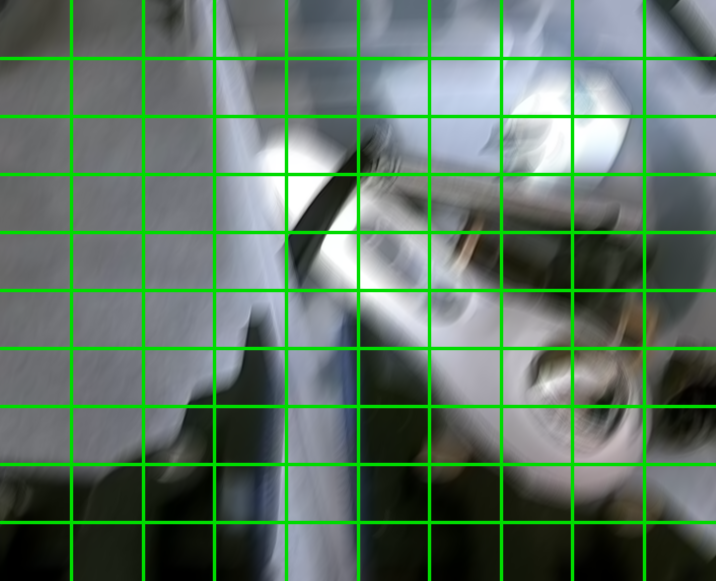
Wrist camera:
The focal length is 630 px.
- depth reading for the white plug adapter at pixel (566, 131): 21 cm
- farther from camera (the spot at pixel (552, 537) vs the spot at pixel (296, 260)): the spot at pixel (296, 260)
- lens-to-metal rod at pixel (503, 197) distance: 21 cm
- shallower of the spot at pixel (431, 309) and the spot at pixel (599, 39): the spot at pixel (431, 309)
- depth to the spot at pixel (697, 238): 19 cm
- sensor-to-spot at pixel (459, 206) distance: 21 cm
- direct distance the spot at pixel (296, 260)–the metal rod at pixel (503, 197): 8 cm
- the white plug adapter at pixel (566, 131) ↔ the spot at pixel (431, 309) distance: 9 cm
